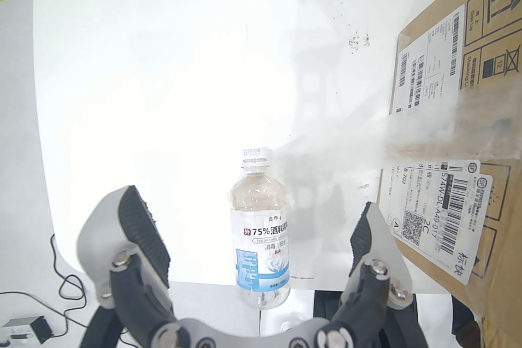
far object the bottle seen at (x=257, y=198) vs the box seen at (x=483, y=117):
bottle
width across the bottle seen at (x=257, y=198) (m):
0.057
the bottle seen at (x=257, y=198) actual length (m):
0.170
